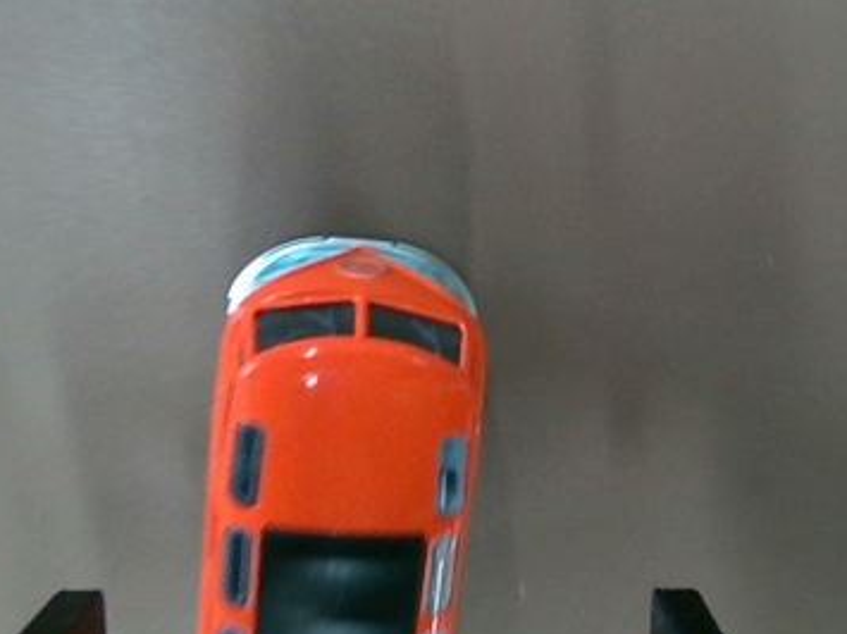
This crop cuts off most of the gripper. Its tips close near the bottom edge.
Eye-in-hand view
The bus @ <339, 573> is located 1.4 cm from the end effector's fingertips.
